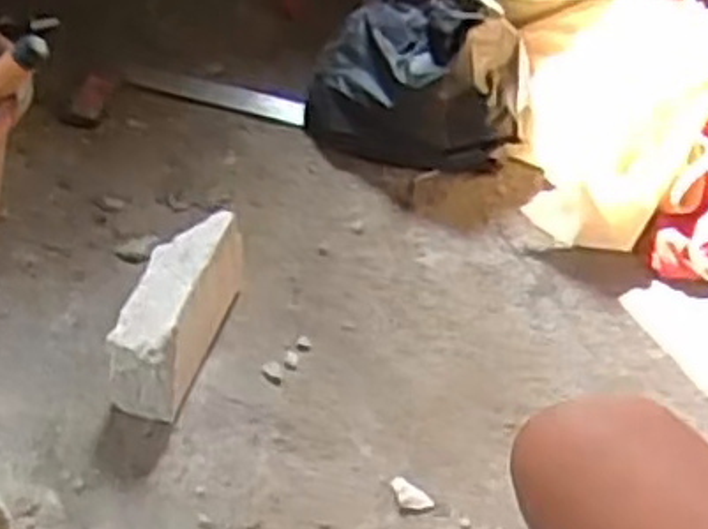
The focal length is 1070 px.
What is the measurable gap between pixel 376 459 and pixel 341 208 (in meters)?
0.324

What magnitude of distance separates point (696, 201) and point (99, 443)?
2.058 ft

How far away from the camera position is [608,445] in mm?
563

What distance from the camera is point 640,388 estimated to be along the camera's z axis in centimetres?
97.8

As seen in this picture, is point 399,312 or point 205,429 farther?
point 399,312

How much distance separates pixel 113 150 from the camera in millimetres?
1166

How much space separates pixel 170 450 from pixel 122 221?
298mm

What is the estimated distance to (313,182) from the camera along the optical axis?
116.8 cm

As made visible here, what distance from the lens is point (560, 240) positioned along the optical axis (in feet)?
3.617

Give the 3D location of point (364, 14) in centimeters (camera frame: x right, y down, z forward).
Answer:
(1.2, -28.9, 121.9)

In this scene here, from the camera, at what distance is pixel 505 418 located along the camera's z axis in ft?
3.061

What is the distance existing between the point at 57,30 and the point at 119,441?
2.306ft

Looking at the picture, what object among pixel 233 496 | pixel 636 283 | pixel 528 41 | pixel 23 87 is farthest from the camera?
pixel 528 41

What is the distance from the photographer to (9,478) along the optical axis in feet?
2.773

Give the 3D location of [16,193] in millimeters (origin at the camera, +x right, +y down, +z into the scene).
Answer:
(-350, -75, 1102)

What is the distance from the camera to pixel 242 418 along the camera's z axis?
0.907 metres

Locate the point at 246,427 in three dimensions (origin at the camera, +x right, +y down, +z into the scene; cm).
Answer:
(-9.0, 13.6, 90.2)

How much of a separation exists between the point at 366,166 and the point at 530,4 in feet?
0.884

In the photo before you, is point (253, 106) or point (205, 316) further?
point (253, 106)

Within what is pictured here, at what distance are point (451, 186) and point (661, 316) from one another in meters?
0.265

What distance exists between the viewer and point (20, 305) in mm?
989

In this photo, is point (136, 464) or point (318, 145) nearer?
point (136, 464)

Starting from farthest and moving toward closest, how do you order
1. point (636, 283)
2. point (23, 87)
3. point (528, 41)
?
point (528, 41) → point (636, 283) → point (23, 87)
